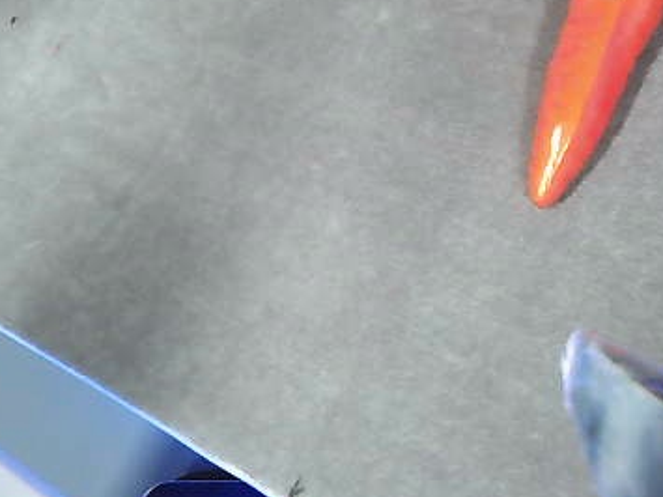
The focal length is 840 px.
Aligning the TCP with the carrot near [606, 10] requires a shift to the right.
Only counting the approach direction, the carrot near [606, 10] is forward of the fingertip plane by 22.6cm.
